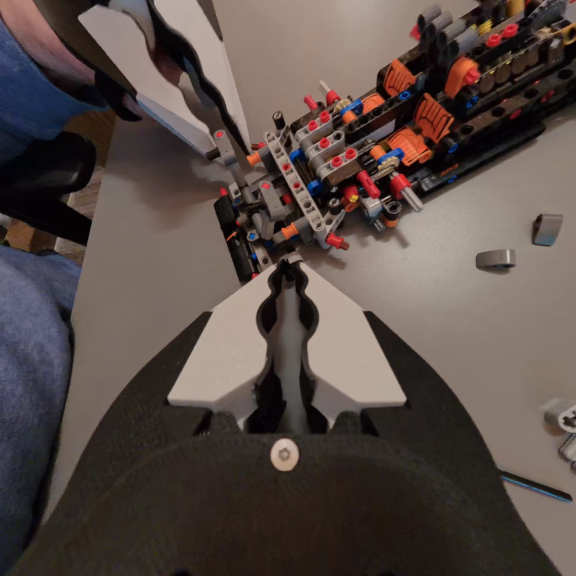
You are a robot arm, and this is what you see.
Depth order question: does pixel <180, 54> come after pixel <526, 96> going away from the camera?
=> Yes
dist pixel <526, 96> to pixel <19, 378>?
=> They're about 35.3 cm apart.
how far away is pixel <337, 165> from the camera in this shot
=> About 13.1 cm from the camera.
Give the depth of pixel <260, 320> relative to the camera.
=> 9.1 cm, roughly.
What's the depth of pixel <40, 147> in this frame?
=> I'd estimate 26.9 cm.
